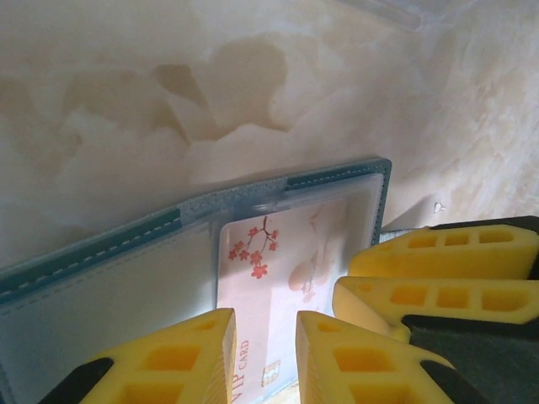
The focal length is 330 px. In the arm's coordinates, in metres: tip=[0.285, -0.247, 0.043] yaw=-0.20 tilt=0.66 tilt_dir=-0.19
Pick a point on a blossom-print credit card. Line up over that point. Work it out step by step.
Blossom-print credit card: pixel (278, 253)
Going straight down, the gripper lands at: (223, 282)
Offset right in the picture: about 0.023 m
Offset up in the picture: about 0.003 m
Picture right, in the arm's axes = (cos(yaw), sin(yaw)) = (cos(-0.20), sin(-0.20)) = (0.980, -0.199)
Picture up, in the arm's axes = (-sin(yaw), cos(yaw)) = (0.199, 0.980)
Move = offset right * picture right + offset up * picture up = 0.023 * (0.980, -0.199) + 0.003 * (0.199, 0.980) = (0.023, -0.002) m
Target = tip + move = (0.285, -0.247) + (0.023, -0.002) = (0.308, -0.249) m
Distance to move = sqrt(0.023^2 + (-0.002)^2) = 0.023 m
Lined up before the move (within 0.02 m)? 0.023 >= 0.02, so no
